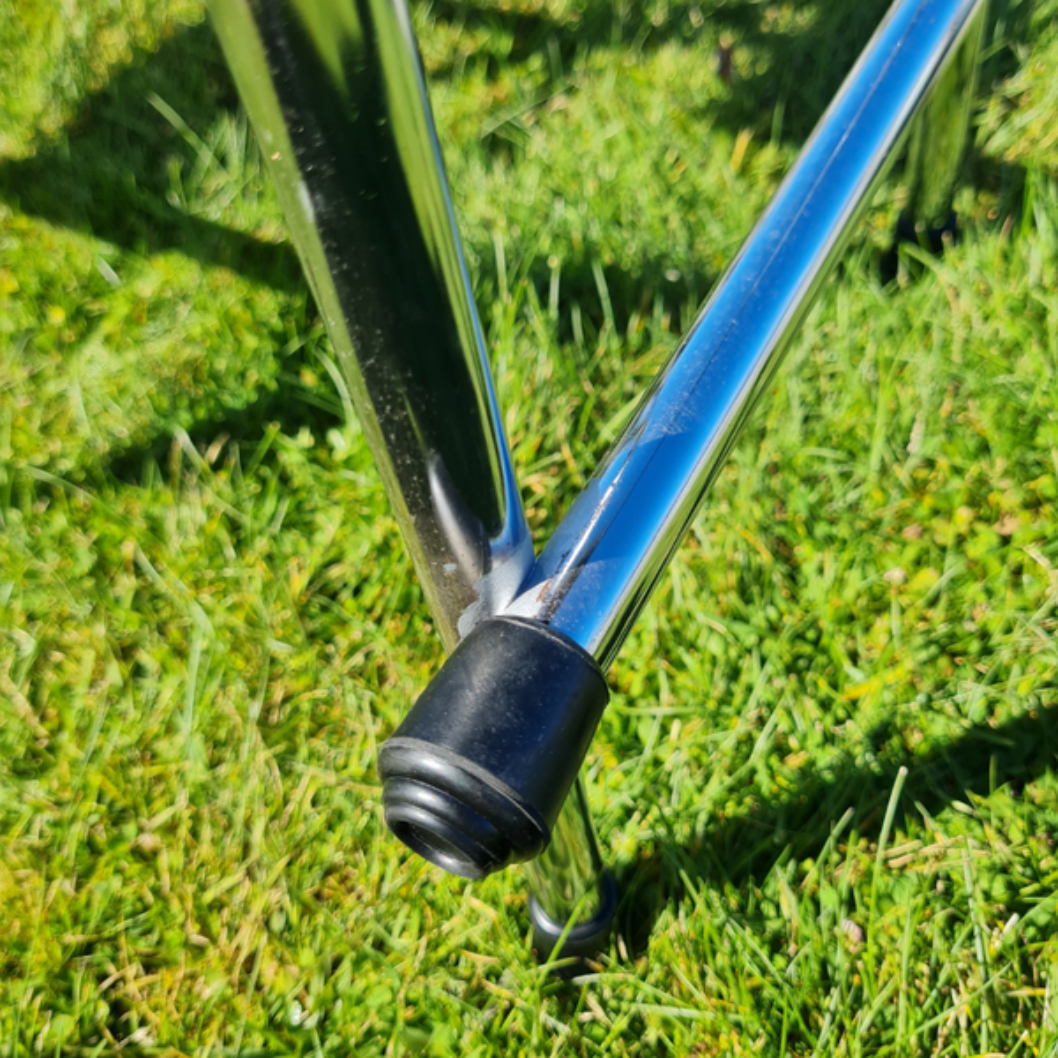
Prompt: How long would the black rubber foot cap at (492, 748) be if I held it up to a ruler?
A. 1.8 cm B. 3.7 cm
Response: B

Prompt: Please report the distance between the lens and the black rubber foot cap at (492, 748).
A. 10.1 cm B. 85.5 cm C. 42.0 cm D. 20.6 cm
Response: D

